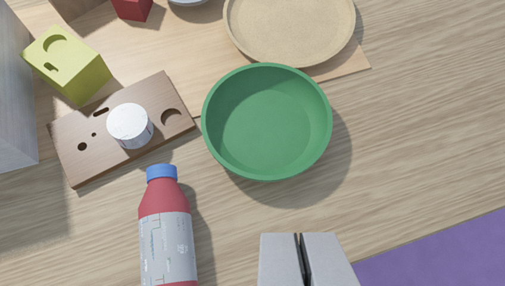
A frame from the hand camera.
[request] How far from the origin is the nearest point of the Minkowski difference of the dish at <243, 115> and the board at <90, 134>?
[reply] 1.2 cm.
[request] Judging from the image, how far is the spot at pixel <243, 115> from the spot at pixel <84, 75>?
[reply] 17.7 cm.
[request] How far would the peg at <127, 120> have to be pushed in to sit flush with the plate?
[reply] 2.5 cm.
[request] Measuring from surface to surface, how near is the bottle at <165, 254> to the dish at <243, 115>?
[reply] 3.6 cm.
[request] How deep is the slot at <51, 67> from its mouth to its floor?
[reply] 0.8 cm.
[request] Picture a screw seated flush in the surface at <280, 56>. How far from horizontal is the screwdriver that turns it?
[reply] 87°.
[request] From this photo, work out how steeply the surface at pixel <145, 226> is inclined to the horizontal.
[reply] 35°.
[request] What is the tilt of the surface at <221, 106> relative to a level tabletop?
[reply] 42°.
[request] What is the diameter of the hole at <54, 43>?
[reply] 2.6 cm.
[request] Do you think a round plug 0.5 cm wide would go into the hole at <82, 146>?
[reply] Yes.
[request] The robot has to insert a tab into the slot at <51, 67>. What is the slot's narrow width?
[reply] 0.7 cm.
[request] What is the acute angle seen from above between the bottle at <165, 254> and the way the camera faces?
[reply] 8°.
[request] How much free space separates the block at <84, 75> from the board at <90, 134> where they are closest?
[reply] 0.7 cm.
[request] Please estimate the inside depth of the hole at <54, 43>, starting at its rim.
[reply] 0.6 cm.
